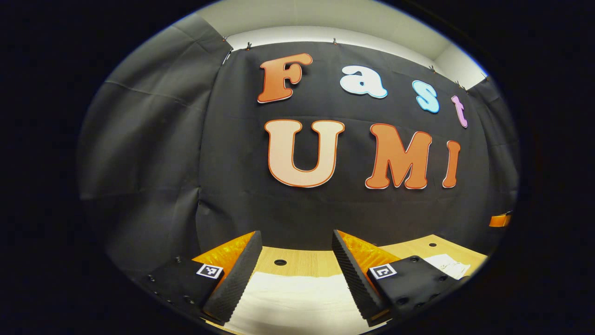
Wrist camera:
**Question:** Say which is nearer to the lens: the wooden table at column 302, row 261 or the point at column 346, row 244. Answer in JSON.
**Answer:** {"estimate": "point at column 346, row 244"}

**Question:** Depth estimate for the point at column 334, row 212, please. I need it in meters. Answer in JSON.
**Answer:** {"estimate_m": 0.63}

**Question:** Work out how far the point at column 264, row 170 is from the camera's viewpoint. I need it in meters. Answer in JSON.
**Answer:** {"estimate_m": 0.63}

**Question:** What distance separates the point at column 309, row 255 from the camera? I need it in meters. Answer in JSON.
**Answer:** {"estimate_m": 0.60}

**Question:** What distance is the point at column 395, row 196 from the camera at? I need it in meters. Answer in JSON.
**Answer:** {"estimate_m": 0.60}

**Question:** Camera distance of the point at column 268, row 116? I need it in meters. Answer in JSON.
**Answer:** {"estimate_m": 0.61}

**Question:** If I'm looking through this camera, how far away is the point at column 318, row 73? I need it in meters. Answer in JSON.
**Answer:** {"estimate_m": 0.57}

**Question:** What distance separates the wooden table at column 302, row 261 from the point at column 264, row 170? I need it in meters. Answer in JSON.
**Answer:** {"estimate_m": 0.49}

